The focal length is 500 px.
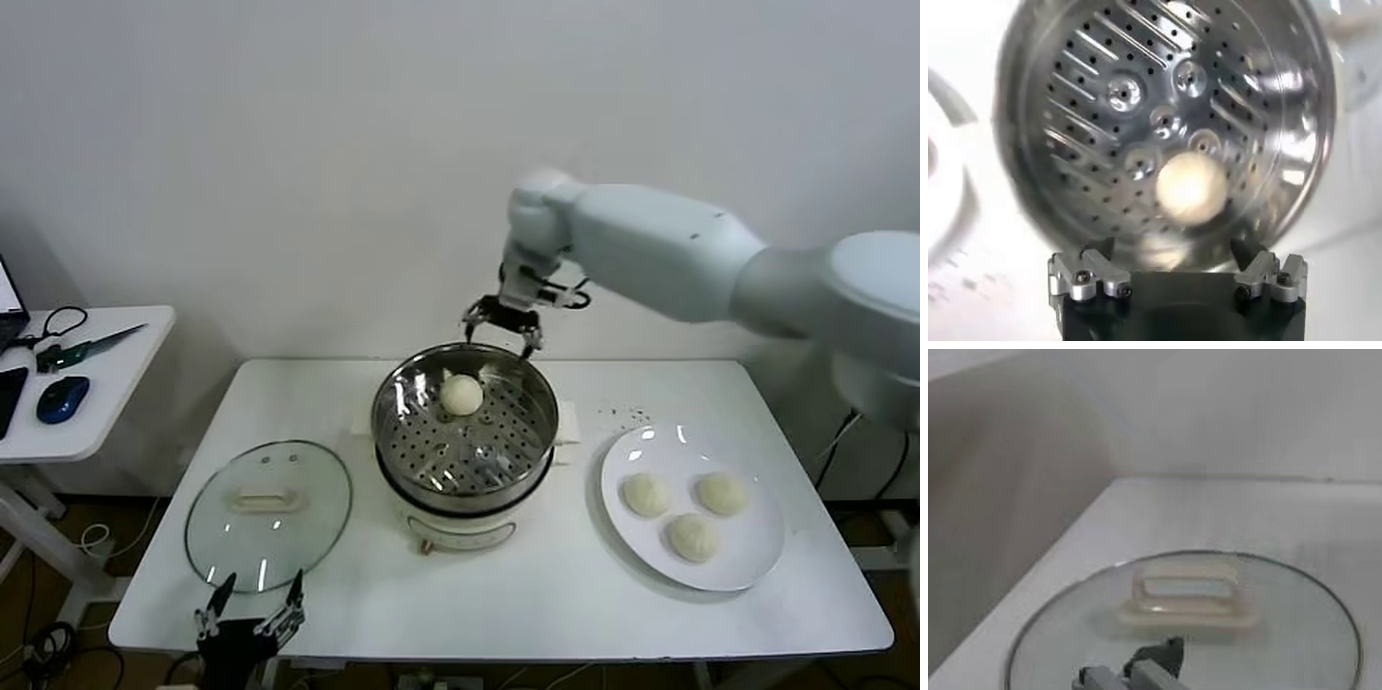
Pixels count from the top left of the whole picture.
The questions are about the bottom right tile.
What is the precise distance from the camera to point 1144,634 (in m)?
0.440

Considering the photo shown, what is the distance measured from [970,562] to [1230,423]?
515mm

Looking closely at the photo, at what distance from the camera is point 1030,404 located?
30.92 inches

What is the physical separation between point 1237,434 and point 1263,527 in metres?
0.181

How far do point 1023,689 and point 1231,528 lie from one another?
0.982 feet

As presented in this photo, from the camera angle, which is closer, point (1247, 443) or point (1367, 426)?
point (1367, 426)

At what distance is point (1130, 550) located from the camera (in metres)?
0.576

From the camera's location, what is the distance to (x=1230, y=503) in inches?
26.18

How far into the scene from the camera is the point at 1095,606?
481 millimetres

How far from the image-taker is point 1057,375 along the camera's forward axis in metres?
0.757

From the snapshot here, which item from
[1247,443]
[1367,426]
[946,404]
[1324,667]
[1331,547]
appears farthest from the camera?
[946,404]

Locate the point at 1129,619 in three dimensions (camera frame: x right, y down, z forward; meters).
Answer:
(-0.019, 0.080, 0.419)

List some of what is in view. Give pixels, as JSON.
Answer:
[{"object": "cover", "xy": [1183, 632]}]

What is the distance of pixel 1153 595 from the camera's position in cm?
41.8

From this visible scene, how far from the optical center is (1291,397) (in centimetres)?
67.8

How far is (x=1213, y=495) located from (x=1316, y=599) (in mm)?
278

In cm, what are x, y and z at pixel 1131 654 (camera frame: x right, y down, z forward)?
(-1.7, 10.9, 41.8)
